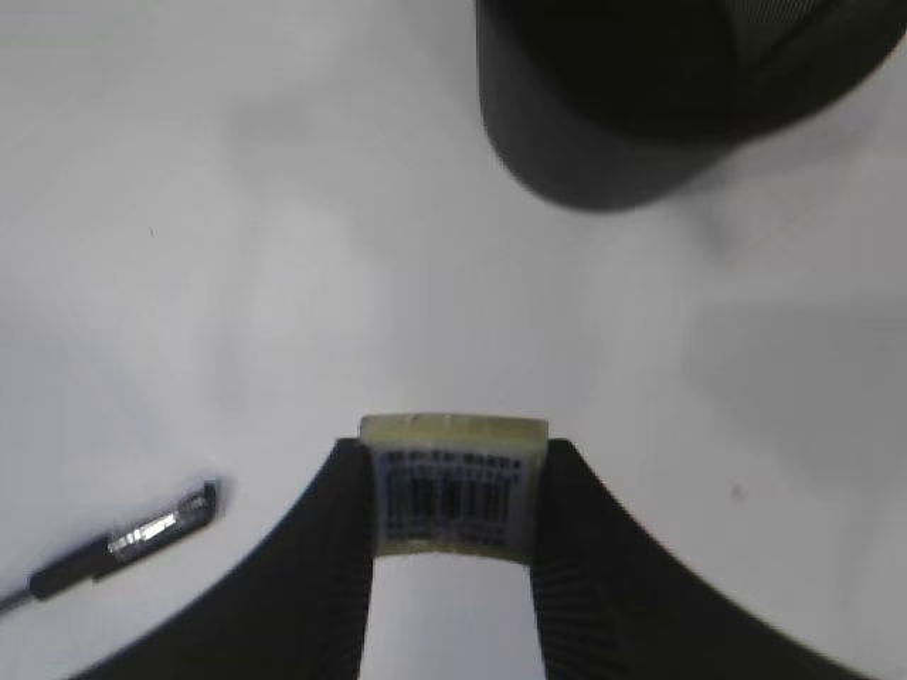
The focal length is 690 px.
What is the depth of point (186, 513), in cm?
23.0
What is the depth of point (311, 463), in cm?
23.6
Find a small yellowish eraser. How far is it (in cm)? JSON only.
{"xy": [455, 475], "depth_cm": 10.8}
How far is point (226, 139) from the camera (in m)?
0.234
